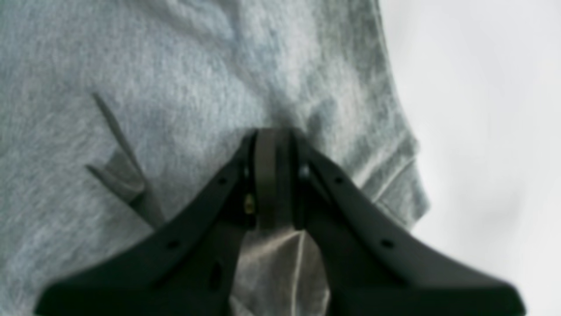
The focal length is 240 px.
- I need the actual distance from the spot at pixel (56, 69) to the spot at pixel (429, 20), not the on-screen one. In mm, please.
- 192 millimetres
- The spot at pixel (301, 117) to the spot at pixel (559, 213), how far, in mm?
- 128 millimetres
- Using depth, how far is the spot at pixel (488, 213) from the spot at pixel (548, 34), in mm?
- 92 millimetres
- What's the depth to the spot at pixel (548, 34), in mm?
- 113 millimetres
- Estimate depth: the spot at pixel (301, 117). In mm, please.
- 114 millimetres
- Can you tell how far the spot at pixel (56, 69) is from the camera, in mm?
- 125 millimetres
